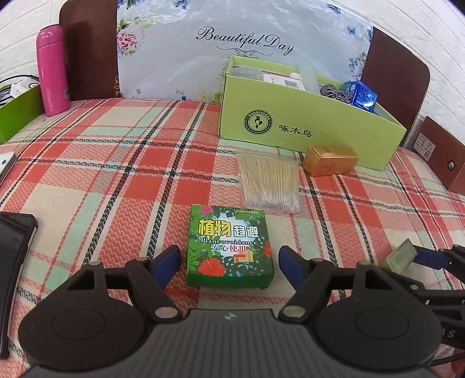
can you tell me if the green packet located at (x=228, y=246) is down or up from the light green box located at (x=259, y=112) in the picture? down
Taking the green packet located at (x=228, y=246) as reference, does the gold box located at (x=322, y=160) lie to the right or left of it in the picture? right
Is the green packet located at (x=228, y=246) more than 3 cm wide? yes
